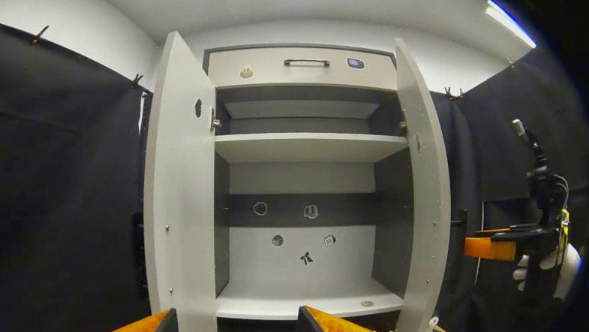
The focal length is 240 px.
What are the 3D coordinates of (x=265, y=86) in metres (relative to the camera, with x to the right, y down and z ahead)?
(-0.058, -0.212, 0.535)

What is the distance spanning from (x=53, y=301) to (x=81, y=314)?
14.5cm

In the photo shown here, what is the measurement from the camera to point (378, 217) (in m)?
0.71

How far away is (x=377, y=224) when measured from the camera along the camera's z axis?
714mm

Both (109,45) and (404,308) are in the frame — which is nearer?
(404,308)

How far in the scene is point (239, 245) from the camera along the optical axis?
26.95 inches

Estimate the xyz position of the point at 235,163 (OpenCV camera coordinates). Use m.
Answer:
(-0.175, -0.011, 0.720)

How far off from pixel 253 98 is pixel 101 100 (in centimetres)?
70.8

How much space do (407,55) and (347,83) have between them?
0.570ft

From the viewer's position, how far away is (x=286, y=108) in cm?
68.6

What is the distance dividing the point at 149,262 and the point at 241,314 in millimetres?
321

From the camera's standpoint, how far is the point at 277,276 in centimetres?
67.9

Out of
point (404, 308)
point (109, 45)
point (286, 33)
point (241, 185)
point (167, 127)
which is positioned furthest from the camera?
point (286, 33)

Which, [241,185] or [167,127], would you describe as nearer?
[167,127]

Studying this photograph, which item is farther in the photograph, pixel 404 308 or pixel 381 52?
pixel 381 52

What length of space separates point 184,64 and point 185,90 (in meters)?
0.05

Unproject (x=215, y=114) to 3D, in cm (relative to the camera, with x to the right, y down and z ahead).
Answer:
(-16.8, -13.5, 51.2)

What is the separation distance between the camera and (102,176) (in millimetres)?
744

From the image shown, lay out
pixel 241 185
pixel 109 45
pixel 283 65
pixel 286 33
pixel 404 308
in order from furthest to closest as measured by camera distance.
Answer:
1. pixel 286 33
2. pixel 109 45
3. pixel 241 185
4. pixel 283 65
5. pixel 404 308

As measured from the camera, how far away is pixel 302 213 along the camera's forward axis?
72.2 cm

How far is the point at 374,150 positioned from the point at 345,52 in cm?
29.9

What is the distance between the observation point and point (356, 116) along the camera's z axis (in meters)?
0.76

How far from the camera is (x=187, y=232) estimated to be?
0.32m
